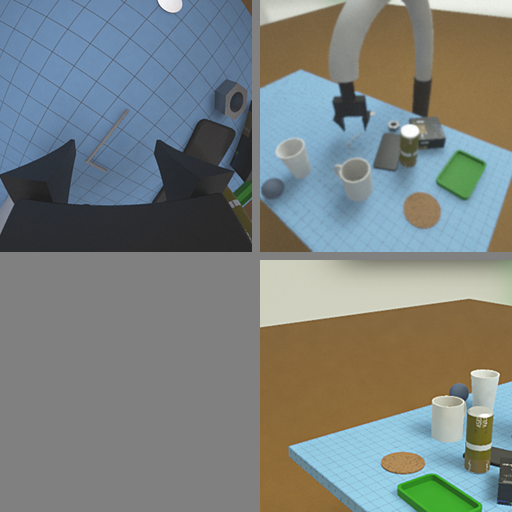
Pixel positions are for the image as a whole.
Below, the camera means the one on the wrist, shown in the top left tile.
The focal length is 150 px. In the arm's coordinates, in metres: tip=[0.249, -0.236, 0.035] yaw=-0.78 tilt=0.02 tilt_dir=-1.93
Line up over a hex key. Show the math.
Hex key: at (104, 140)
Going straight down, the gripper lands at: (113, 130)
Error right in the picture ≈ -0.009 m
Error up in the picture ≈ -0.012 m
Picture right, in the arm's axes = (cos(yaw), sin(yaw)) = (cos(-0.78), sin(-0.78)) = (0.711, -0.703)
Picture up, in the arm's axes = (-sin(yaw), cos(yaw)) = (0.703, 0.711)
Move = error right * picture right + error up * picture up = -0.009 * (0.711, -0.703) + (-0.012) * (0.703, 0.711) = (-0.015, -0.002) m
New position = tip + move = (0.249, -0.236) + (-0.015, -0.002) = (0.234, -0.238) m
Length of the move = sqrt((-0.015)^2 + (-0.002)^2) = 0.015 m
Lined up before the move (within 0.02 m)? 0.015 < 0.02, so yes
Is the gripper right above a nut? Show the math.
Nut: at (225, 97)
Going straight down, the gripper lands at: (113, 130)
Error right in the picture ≈ 0.114 m
Error up in the picture ≈ 0.045 m
Picture right, in the arm's axes = (cos(yaw), sin(yaw)) = (cos(-0.78), sin(-0.78)) = (0.711, -0.703)
Picture up, in the arm's axes = (-sin(yaw), cos(yaw)) = (0.703, 0.711)
Move = error right * picture right + error up * picture up = 0.114 * (0.711, -0.703) + 0.045 * (0.703, 0.711) = (0.113, -0.048) m
New position = tip + move = (0.249, -0.236) + (0.113, -0.048) = (0.362, -0.284) m
Length of the move = sqrt(0.113^2 + (-0.048)^2) = 0.123 m
Lined up (within 0.02 m)? 0.123 >= 0.02, so no
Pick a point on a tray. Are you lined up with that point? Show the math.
Tray: at (251, 189)
Going straight down, the gripper lands at: (113, 130)
Error right in the picture ≈ 0.360 m
Error up in the picture ≈ -0.169 m
Picture right, in the arm's axes = (cos(yaw), sin(yaw)) = (cos(-0.78), sin(-0.78)) = (0.711, -0.703)
Picture up, in the arm's axes = (-sin(yaw), cos(yaw)) = (0.703, 0.711)
Move = error right * picture right + error up * picture up = 0.360 * (0.711, -0.703) + (-0.169) * (0.703, 0.711) = (0.137, -0.373) m
New position = tip + move = (0.249, -0.236) + (0.137, -0.373) = (0.386, -0.609) m
Length of the move = sqrt(0.137^2 + (-0.373)^2) = 0.397 m
Lined up (within 0.02 m)? 0.397 >= 0.02, so no
